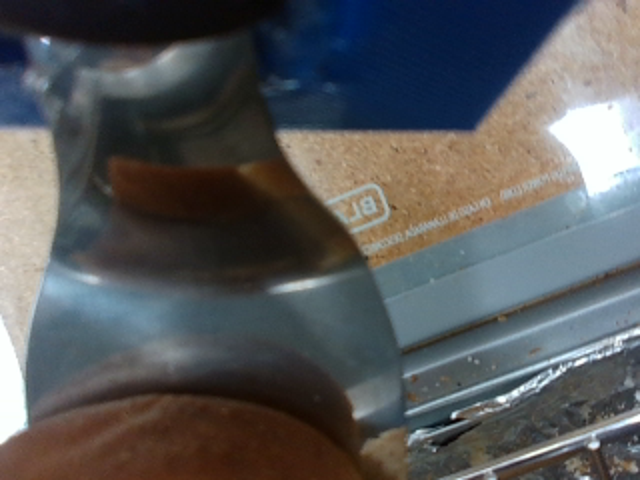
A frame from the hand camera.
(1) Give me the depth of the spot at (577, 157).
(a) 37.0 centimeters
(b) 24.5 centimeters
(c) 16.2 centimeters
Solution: (c)
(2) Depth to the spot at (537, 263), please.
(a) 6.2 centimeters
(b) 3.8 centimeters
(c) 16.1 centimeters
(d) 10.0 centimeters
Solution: (c)
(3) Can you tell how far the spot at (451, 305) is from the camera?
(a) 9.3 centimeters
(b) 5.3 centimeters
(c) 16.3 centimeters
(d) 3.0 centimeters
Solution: (c)
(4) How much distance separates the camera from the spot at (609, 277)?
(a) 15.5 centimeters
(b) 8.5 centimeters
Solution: (a)
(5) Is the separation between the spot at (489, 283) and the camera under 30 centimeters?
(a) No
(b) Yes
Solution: (b)
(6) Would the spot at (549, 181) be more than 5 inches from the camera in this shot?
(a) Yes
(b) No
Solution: (a)
